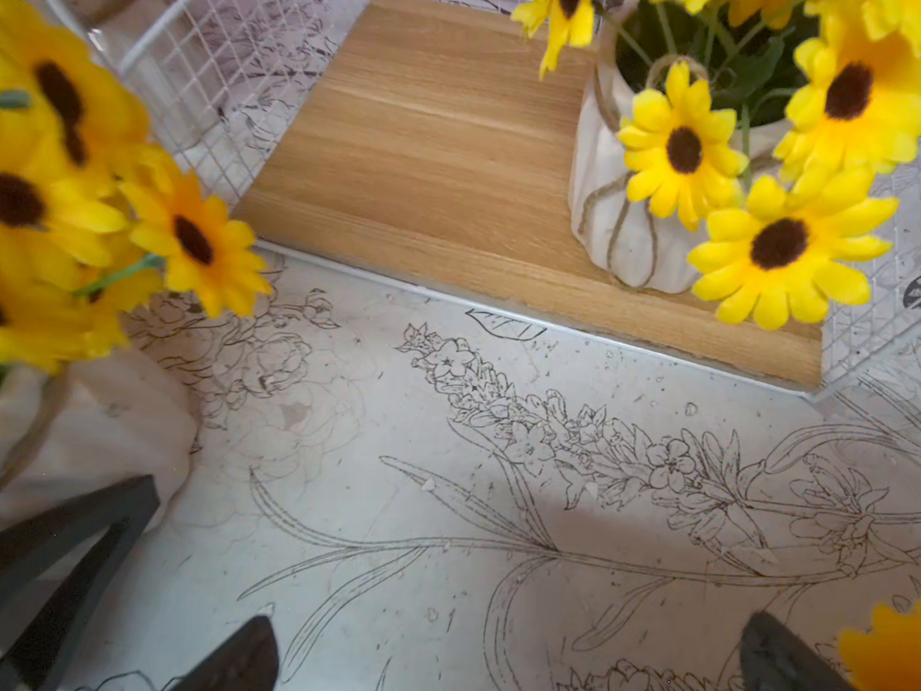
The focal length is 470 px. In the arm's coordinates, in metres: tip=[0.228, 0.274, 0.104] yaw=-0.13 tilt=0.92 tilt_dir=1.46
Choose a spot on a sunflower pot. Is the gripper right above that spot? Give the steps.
Sunflower pot: pixel (640, 246)
Spot straight below the gripper: (517, 635)
Error right in the image ≈ 0.052 m
Error up in the image ≈ 0.137 m
Image right, in the arm's axes = (cos(yaw), sin(yaw)) = (cos(-0.13), sin(-0.13)) = (0.992, -0.130)
Image up, in the arm's axes = (-sin(yaw), cos(yaw)) = (0.130, 0.992)
Move = error right * image right + error up * image up = 0.052 * (0.992, -0.130) + 0.137 * (0.130, 0.992) = (0.069, 0.129) m
Goal = tip + move = (0.228, 0.274) + (0.069, 0.129) = (0.297, 0.403) m
Distance to move = sqrt(0.069^2 + 0.129^2) = 0.146 m
Lined up (within 0.02 m)? 0.146 >= 0.02, so no
